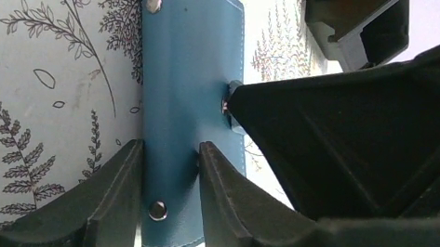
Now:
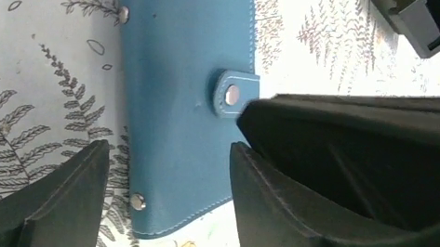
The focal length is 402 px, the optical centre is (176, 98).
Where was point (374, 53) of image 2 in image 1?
hidden
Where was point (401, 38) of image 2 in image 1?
[332, 64]
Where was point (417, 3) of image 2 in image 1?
[354, 31]
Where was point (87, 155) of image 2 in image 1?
on the gripper
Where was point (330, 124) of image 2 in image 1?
moved
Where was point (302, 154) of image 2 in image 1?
moved
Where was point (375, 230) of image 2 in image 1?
on the gripper
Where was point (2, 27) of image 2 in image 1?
out of view
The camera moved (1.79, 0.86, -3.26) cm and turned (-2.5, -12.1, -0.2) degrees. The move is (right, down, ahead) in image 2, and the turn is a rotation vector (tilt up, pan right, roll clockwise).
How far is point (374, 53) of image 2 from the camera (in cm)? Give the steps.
In image 1: hidden, so can't triangulate
Estimated depth ≈ 37.7 cm
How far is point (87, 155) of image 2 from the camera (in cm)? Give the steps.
In image 1: it moves with the camera, so can't triangulate
Estimated depth ≈ 12.4 cm
